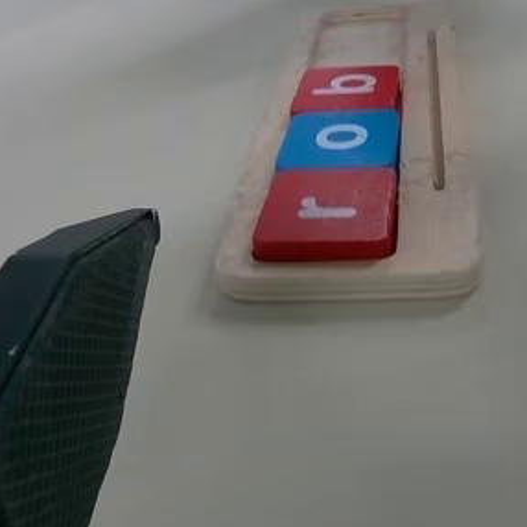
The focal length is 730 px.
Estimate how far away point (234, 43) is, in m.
0.292
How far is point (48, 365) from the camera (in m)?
0.066
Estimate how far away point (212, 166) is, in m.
0.218
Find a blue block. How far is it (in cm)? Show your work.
Pixel: (358, 139)
Endpoints: (283, 141), (399, 137)
Span in pixels = sqrt((399 - 283)**2 + (141 - 137)**2) = 116 px
Actual span ~ 3.2 cm
Distance = focal length * actual span / span in pixels = 730 * 3.2 / 116 = 20.1 cm
